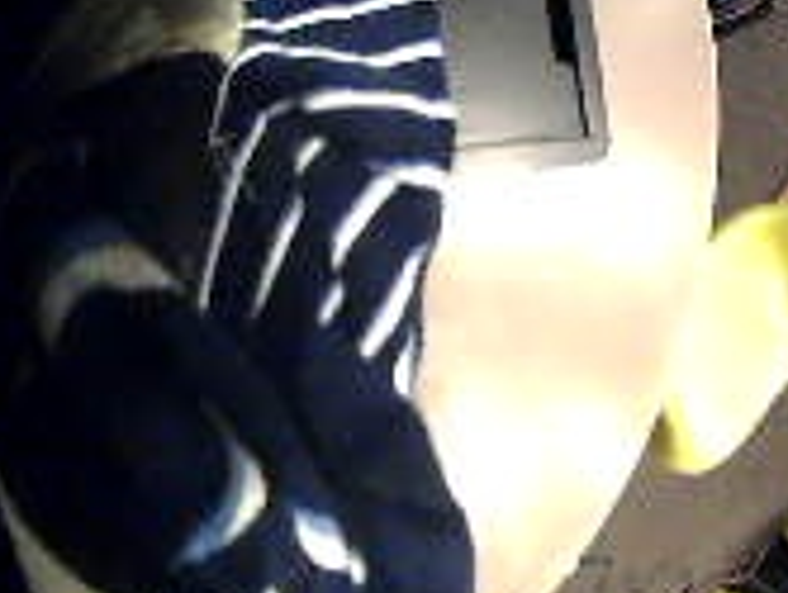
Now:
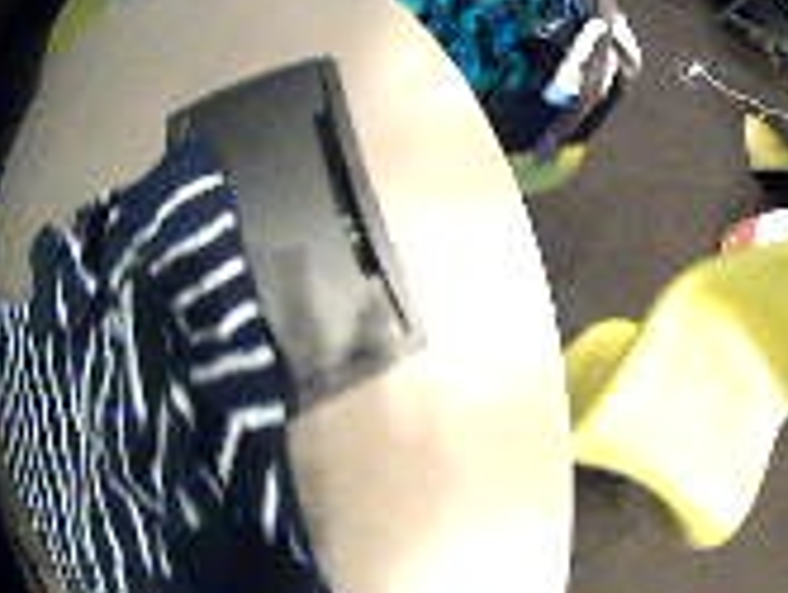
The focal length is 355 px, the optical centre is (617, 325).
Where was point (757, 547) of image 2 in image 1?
[711, 488]
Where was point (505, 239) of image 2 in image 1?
[693, 91]
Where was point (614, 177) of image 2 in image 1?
hidden
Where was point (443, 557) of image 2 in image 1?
[543, 394]
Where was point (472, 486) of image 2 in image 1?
[597, 324]
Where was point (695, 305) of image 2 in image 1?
[758, 240]
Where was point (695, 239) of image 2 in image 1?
[760, 181]
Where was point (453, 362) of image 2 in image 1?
[619, 189]
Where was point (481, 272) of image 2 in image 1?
[667, 112]
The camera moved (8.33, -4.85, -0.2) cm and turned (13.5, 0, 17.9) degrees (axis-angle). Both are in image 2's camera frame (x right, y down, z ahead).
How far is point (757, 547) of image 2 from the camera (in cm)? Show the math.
In image 1: (711, 488)
Lens distortion: too large to triangulate
Depth ≈ 143.2 cm
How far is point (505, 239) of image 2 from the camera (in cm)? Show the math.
In image 1: (693, 91)
Lens distortion: too large to triangulate
Depth ≈ 23.2 cm
